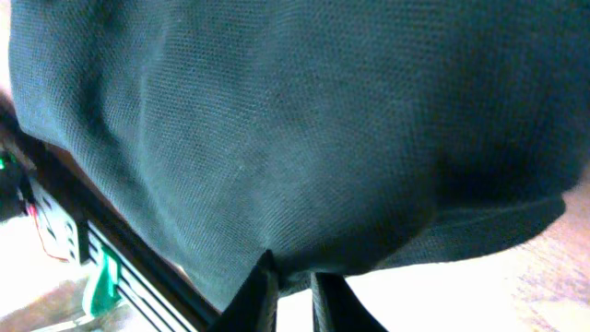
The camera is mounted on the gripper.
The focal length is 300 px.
<question>Which horizontal and vertical shift centers the end effector on the fabric at column 351, row 135? Answer in centimeters.</question>
<answer>1.4cm right, then 4.8cm up</answer>
